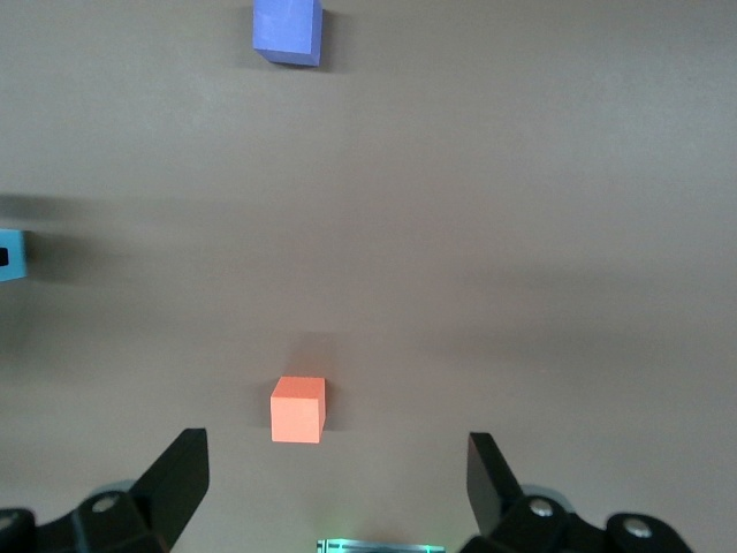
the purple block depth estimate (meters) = 0.439
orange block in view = true
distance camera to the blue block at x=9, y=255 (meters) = 0.555
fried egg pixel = not in view
